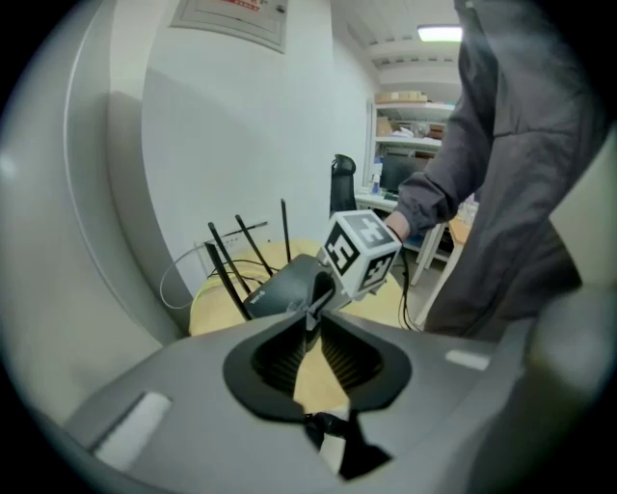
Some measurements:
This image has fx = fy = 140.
Report the depth value at the surface at (303, 251). Use a full sentence.
=> The depth of the surface at (303, 251) is 58.4 centimeters.
Camera-to-router @ (282, 287) range? Use a full sentence.
=> The depth of the router @ (282, 287) is 34.2 centimeters.
Estimate the camera's range to the surface at (301, 204). Use a full sentence.
=> The camera sees the surface at (301, 204) at a depth of 77.8 centimeters.
Where along the depth axis is the surface at (323, 129), counting from the camera? Use a full sentence.
=> As far as I can tell, the surface at (323, 129) is 71.1 centimeters from the camera.
Give me the range from the camera to the surface at (354, 225). Use a full sentence.
=> From the lens, the surface at (354, 225) is about 15.9 centimeters away.
quick check: the surface at (387, 313) or the surface at (223, 253) closer to cam? Use a full sentence.
=> The nearer to the camera, of the surface at (387, 313) and the surface at (223, 253), is the surface at (223, 253).
